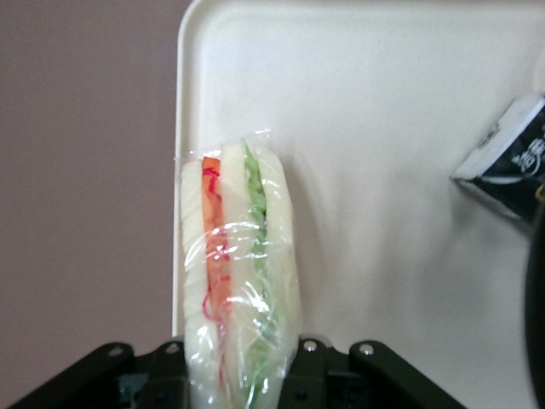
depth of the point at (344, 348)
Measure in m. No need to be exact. 0.21 meters
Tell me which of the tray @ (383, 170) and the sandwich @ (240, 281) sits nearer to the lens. The sandwich
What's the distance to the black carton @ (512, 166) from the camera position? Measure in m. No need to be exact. 0.15 meters
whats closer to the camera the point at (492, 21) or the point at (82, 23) The point at (492, 21)
